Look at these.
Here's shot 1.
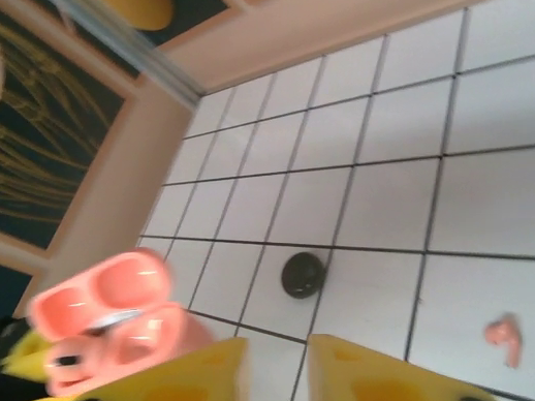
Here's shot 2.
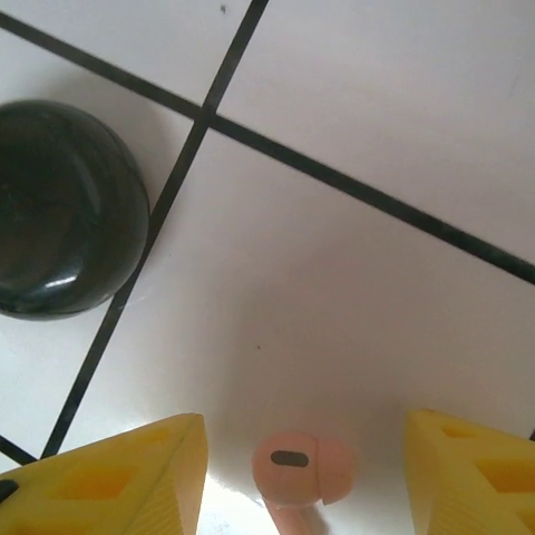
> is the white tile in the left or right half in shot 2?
Right.
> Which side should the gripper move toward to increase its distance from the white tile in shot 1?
Left.
